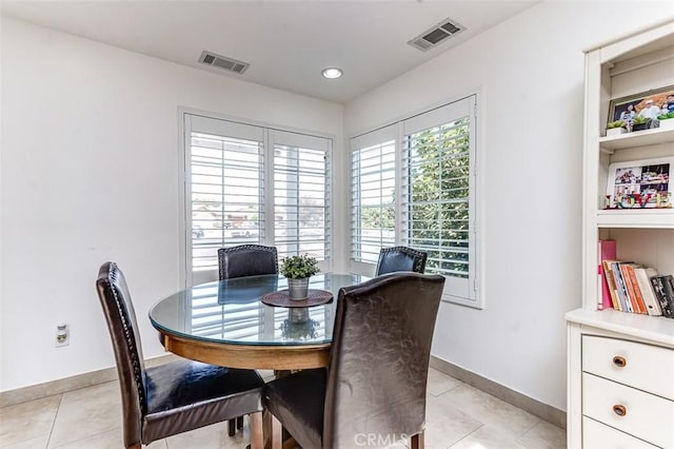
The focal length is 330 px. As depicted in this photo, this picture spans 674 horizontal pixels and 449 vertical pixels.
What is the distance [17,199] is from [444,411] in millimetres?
3273

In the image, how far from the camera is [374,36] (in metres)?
2.49

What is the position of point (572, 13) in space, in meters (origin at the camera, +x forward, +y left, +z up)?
(1.96, -1.40, 1.25)

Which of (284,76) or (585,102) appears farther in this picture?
(284,76)

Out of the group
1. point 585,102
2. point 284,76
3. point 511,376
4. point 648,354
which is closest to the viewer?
point 648,354

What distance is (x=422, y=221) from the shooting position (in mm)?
2928

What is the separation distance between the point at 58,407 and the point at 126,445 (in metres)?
1.52

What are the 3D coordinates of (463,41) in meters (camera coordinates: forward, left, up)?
(2.57, -0.99, 1.42)

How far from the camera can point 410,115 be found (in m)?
3.04

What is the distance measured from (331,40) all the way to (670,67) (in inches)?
79.5

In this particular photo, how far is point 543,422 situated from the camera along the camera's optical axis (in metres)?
2.04

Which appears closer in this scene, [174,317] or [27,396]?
[174,317]

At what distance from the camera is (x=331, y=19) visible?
2268 mm

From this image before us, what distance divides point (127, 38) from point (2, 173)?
4.30ft

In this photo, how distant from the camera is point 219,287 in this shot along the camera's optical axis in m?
2.25

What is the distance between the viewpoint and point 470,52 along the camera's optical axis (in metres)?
2.54

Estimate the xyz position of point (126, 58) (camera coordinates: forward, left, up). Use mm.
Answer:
(2717, 1733, 1369)

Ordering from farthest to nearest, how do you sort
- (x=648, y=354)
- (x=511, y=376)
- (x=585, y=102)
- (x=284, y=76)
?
1. (x=284, y=76)
2. (x=511, y=376)
3. (x=585, y=102)
4. (x=648, y=354)

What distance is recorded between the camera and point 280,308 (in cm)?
173

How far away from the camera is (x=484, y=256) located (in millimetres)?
2436

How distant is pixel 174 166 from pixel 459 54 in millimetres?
2580

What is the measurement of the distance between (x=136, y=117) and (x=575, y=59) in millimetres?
3201

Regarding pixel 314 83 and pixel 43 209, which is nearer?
pixel 43 209
